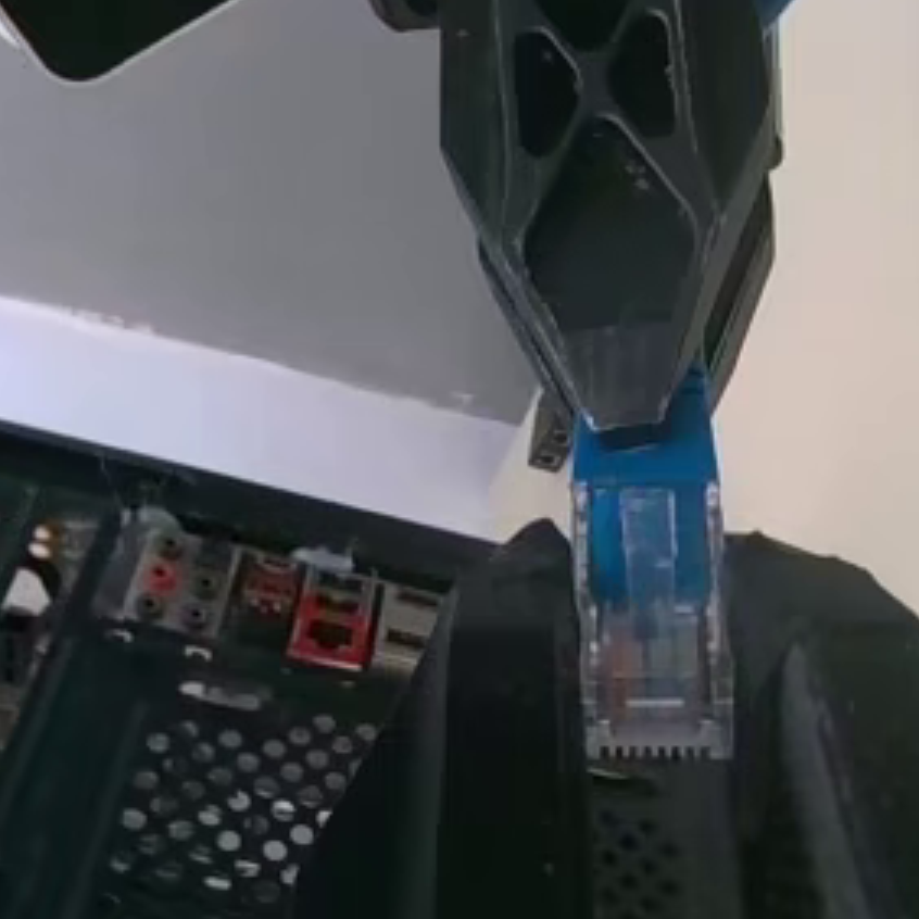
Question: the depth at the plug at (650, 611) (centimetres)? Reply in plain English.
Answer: About 8.9 cm from the camera.

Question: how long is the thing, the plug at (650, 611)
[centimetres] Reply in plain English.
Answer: It measures roughly 2.3 cm.

